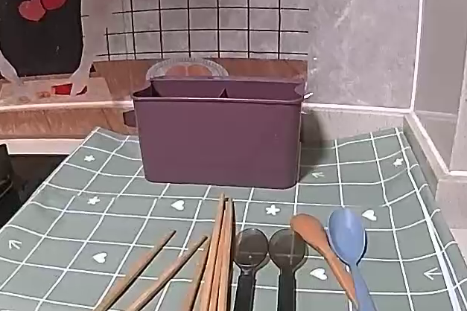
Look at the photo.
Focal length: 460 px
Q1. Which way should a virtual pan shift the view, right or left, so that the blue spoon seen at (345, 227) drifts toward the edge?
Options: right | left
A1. left

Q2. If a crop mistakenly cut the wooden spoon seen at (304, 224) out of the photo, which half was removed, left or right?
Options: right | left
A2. right

